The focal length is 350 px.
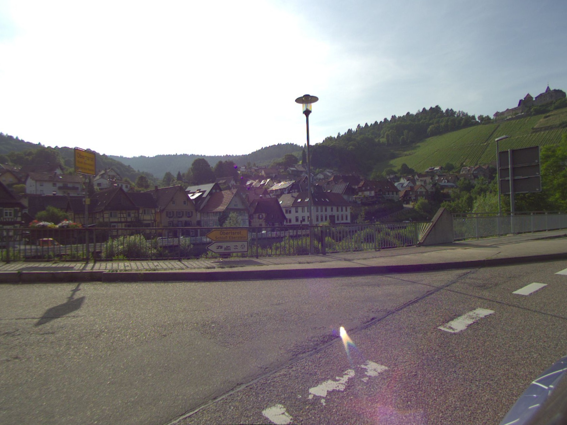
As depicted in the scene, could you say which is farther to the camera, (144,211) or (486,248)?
(144,211)

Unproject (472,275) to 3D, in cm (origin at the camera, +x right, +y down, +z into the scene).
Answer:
(424, 136, 823)

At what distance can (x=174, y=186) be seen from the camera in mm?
76648

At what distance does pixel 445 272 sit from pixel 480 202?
36494 mm

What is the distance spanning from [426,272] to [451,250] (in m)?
2.76

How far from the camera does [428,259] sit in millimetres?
9818

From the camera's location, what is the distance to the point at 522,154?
1990cm

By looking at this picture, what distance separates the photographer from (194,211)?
78345 mm

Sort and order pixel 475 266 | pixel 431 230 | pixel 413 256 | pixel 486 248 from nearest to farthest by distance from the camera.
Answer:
pixel 475 266, pixel 413 256, pixel 486 248, pixel 431 230

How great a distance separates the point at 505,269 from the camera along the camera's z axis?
9039 mm

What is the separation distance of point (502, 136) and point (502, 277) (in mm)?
13817

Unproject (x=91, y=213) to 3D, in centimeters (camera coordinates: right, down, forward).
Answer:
(-3679, 19, 6519)

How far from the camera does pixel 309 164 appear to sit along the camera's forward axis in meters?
11.5

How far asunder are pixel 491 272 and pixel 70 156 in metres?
10.8

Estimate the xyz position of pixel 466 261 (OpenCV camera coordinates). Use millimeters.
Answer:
(4816, 1243, 9658)

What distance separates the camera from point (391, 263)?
9072mm

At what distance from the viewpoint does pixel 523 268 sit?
9.16 m

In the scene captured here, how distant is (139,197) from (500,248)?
2647 inches

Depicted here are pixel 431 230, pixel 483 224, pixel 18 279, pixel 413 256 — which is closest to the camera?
pixel 18 279

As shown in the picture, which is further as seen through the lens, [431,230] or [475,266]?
[431,230]

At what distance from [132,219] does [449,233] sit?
205 feet

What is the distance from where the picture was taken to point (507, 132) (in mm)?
18769
